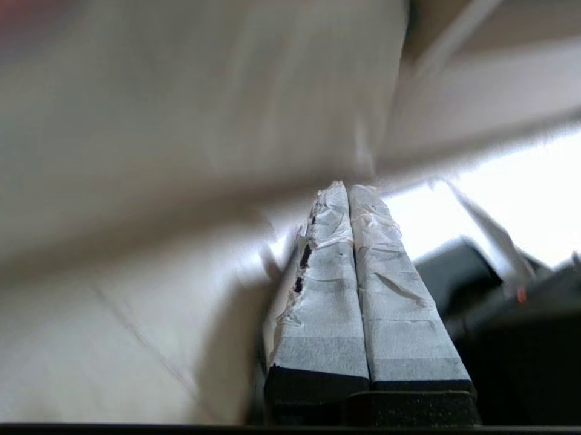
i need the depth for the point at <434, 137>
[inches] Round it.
32

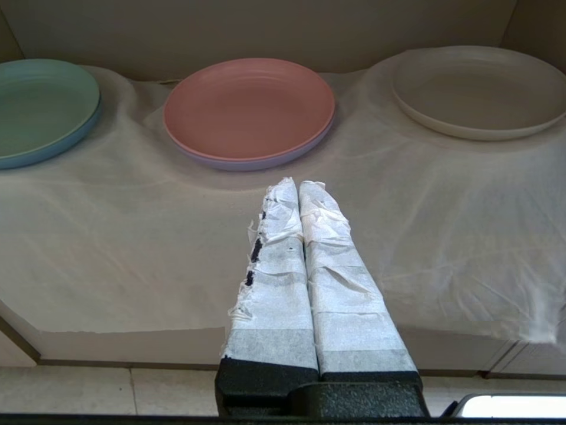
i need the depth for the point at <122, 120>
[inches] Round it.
18

